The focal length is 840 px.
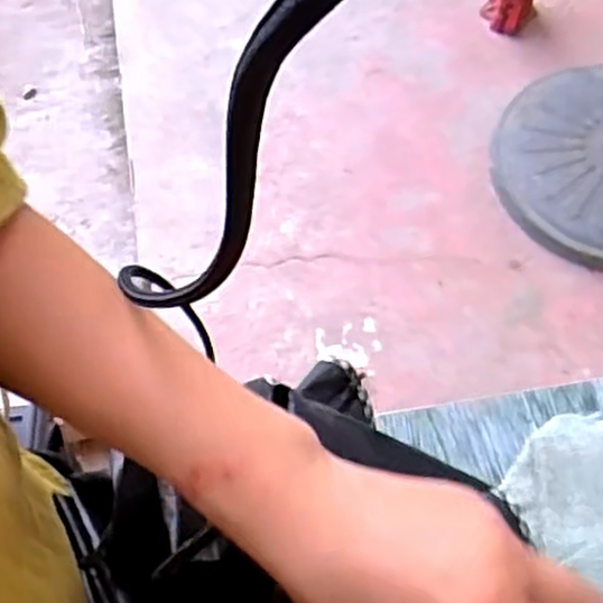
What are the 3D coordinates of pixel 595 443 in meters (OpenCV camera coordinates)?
(0.206, 0.099, 0.588)

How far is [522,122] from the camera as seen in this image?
1333 millimetres

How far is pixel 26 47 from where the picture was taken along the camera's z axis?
157.5cm

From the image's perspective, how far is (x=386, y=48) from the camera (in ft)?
5.044

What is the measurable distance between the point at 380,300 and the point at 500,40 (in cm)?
56.4

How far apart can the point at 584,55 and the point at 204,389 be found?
128.7 centimetres

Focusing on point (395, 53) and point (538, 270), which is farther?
point (395, 53)

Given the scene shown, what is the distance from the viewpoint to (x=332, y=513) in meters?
0.297

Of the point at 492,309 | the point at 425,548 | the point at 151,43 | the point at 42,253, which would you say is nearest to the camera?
the point at 425,548

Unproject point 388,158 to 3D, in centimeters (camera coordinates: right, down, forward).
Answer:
(13.9, -22.9, 135.1)

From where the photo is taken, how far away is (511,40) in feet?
4.751

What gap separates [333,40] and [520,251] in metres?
0.560

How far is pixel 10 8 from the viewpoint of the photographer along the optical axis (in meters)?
1.625

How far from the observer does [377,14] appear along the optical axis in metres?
1.565

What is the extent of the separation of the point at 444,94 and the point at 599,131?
0.846 feet

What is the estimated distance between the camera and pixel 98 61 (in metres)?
1.497

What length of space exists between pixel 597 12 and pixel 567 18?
5.0cm

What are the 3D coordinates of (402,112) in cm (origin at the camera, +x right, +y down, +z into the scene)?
(16.6, -31.0, 138.5)

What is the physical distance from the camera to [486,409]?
61.4 centimetres

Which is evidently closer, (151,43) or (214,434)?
(214,434)

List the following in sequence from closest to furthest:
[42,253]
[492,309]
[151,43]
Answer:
[42,253] < [492,309] < [151,43]

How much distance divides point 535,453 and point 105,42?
120.2 cm

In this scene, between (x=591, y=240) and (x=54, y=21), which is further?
(x=54, y=21)
